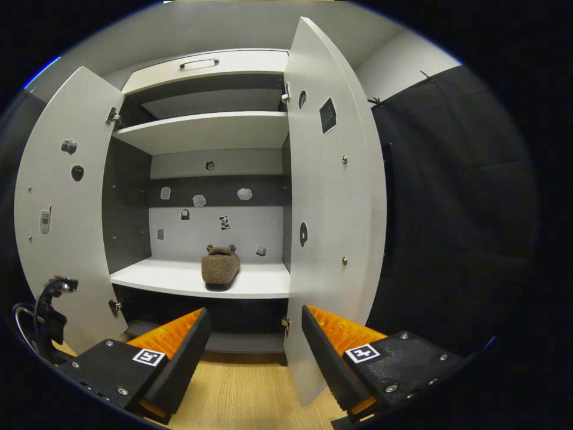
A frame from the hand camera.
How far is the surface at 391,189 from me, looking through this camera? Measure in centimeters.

96.9 cm

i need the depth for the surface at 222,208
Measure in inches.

25.3 in

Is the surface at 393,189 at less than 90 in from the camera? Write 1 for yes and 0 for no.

1

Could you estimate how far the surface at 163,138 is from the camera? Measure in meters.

0.461 m

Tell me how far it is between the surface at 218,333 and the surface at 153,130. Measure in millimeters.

695 mm

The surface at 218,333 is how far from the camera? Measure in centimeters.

43.3 cm

